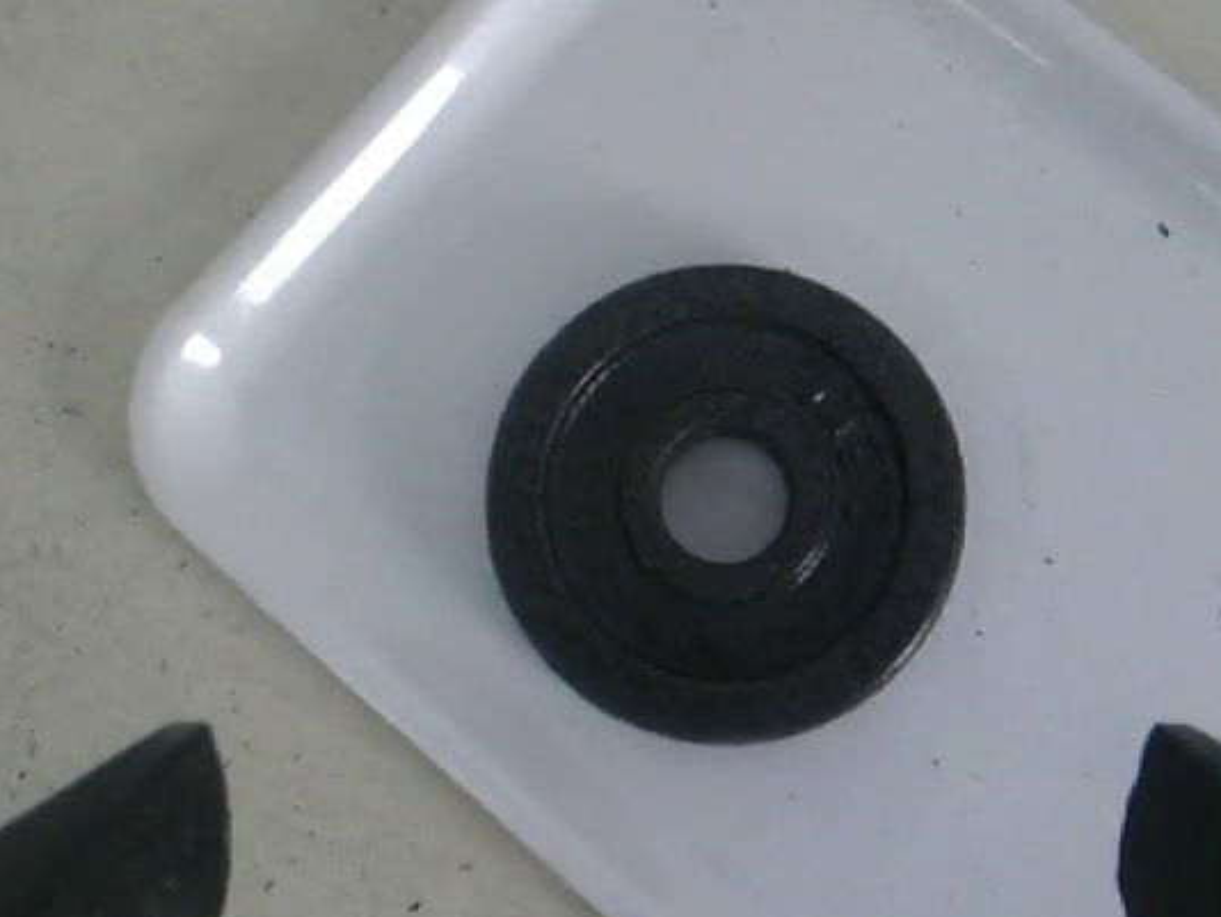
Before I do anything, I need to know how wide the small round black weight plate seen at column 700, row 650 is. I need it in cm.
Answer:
approx. 9.3 cm
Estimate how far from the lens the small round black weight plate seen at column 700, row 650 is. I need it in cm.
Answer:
approx. 21.6 cm
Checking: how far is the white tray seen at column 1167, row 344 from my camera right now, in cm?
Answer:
approx. 23.6 cm
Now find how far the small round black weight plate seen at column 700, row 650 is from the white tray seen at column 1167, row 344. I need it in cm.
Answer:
approx. 11.6 cm
